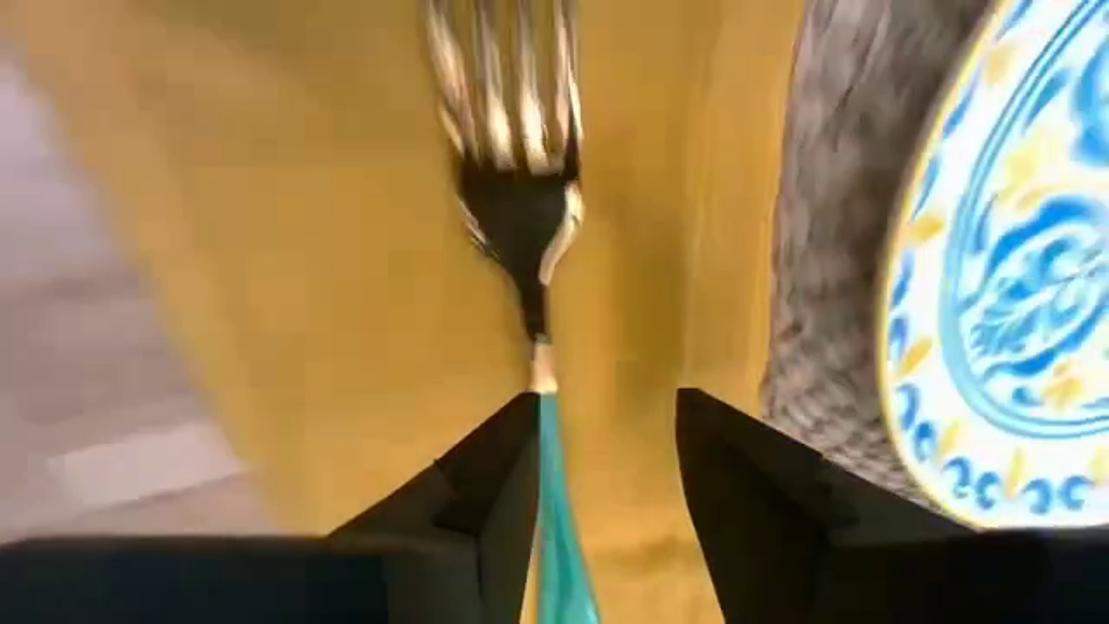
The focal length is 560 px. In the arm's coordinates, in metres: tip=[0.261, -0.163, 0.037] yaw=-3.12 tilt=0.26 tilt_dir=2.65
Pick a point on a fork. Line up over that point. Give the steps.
Fork: pixel (513, 162)
Going straight down, the gripper lands at: (573, 340)
Error right in the picture ≈ -0.013 m
Error up in the picture ≈ 0.043 m
Picture right, in the arm's axes = (cos(yaw), sin(yaw)) = (cos(-3.12), sin(-3.12)) = (-1.000, -0.022)
Picture up, in the arm's axes = (-sin(yaw), cos(yaw)) = (0.022, -1.000)
Move = error right · picture right + error up · picture up = -0.013 · (-1.000, -0.022) + 0.043 · (0.022, -1.000) = (0.014, -0.043) m
New position = tip + move = (0.261, -0.163) + (0.014, -0.043) = (0.275, -0.206) m
Distance to move = √(0.014² + (-0.043)²) = 0.045 m
Lined up before moving (within 0.02 m)? 0.045 ≥ 0.02, so no
